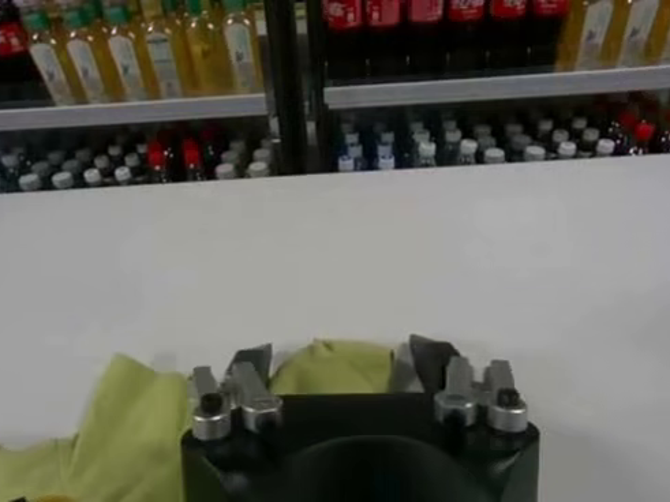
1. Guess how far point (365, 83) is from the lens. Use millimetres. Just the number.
832
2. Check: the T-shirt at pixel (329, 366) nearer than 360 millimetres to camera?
Yes.
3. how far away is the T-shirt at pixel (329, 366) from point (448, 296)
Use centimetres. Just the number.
8.7
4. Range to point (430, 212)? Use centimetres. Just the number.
33.7
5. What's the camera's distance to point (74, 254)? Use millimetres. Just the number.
322
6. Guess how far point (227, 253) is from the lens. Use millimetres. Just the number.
313
